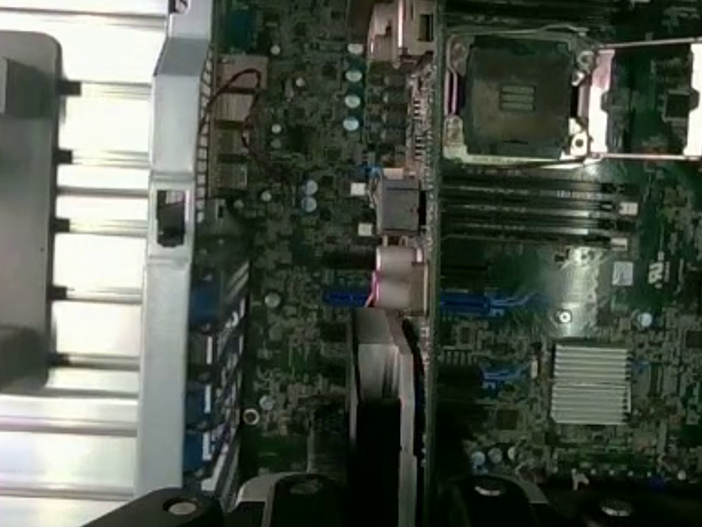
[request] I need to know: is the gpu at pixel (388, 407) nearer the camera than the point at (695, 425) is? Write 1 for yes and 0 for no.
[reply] 1
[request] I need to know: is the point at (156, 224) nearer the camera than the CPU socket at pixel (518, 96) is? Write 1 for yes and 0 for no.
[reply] 1
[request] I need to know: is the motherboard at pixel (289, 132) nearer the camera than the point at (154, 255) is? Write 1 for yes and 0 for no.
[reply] 0
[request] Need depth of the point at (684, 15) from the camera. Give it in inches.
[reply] Around 15.4 in.
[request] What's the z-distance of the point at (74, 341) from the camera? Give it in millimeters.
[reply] Around 424 mm.
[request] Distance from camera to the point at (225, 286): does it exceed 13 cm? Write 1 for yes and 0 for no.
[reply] 1
